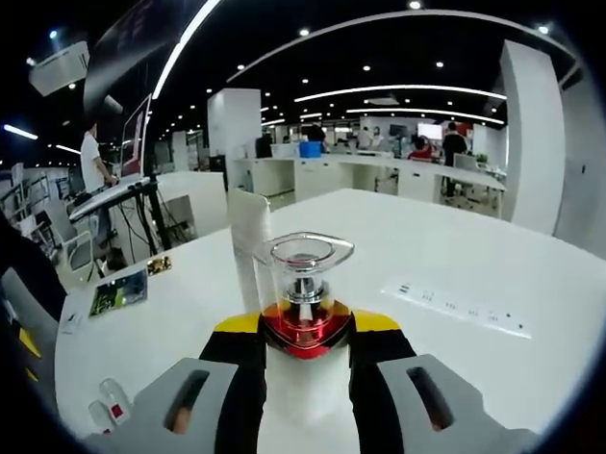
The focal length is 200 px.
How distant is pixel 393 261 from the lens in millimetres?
364

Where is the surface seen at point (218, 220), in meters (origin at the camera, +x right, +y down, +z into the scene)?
(-0.871, -0.063, 1.982)

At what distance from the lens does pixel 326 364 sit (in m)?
0.090

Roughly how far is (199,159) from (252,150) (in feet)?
6.804

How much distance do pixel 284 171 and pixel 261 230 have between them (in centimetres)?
381.5

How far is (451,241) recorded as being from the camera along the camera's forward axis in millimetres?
408

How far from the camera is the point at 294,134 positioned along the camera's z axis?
5128mm

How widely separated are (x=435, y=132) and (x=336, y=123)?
2.769 m

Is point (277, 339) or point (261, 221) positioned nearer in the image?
point (277, 339)

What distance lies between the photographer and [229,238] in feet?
1.646

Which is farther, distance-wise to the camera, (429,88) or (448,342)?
(429,88)

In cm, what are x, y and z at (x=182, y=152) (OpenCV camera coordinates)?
(-326.5, -199.4, 452.1)

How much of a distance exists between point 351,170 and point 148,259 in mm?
2684

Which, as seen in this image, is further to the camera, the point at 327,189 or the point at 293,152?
the point at 293,152

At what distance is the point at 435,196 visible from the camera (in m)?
1.870

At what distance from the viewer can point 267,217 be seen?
115mm

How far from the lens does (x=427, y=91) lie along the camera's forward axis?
3736 mm
